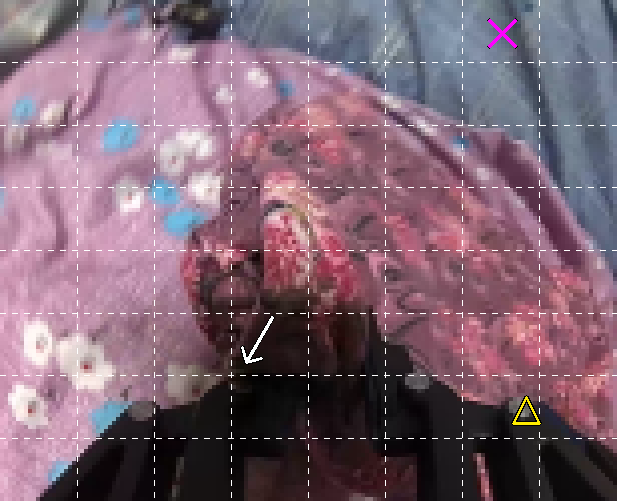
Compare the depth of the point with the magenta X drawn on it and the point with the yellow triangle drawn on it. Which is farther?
the point with the magenta X drawn on it
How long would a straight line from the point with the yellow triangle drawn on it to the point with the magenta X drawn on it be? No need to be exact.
about 447 mm
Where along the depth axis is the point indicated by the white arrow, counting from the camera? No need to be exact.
about 79 mm
